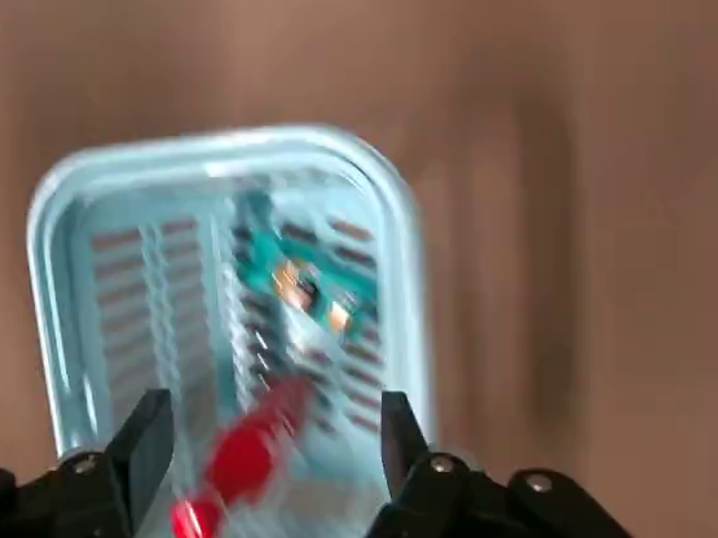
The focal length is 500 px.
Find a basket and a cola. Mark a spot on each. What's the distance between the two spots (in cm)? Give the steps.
Basket: at (227, 164), depth ≈ 26.4 cm
Cola: at (239, 455), depth ≈ 34.1 cm
Gap in the image plane ≈ 18.9 cm
Depth gap = 34.1 − 26.4 = 7.7 cm
Distance = √(gap in the image plane² + depth gap²) = √(18.9² + 7.7²) = 20.4 cm
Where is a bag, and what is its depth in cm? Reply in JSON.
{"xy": [298, 281], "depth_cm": 44.7}
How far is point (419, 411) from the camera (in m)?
0.247
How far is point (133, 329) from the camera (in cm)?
36.4
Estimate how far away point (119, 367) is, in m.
0.349
